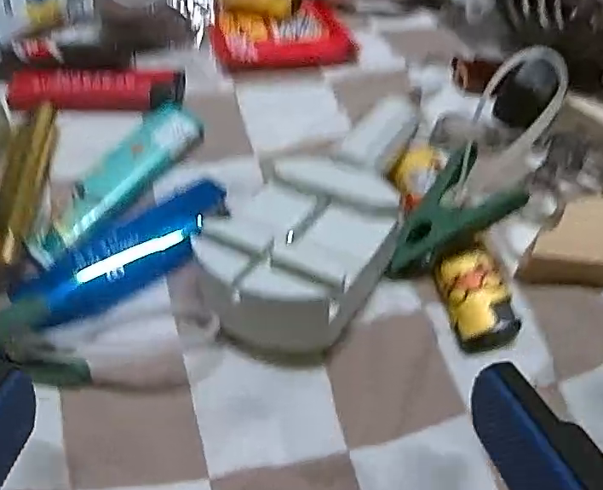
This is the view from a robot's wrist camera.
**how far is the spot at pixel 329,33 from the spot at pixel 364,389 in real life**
~16.5 cm.

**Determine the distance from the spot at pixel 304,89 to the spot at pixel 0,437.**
~17.8 cm.

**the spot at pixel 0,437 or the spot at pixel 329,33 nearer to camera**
The spot at pixel 0,437.

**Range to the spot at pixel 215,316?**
~15.9 cm.

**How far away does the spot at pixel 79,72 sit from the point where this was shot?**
~20.1 cm.

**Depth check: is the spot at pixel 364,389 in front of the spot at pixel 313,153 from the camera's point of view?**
Yes.

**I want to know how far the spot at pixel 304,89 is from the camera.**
~21.7 cm.

